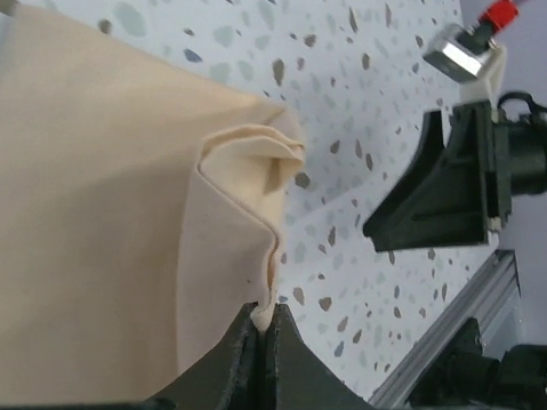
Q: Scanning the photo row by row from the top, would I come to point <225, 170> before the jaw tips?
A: yes
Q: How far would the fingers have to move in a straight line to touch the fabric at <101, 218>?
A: 18.1 centimeters
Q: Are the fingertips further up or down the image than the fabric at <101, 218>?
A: down
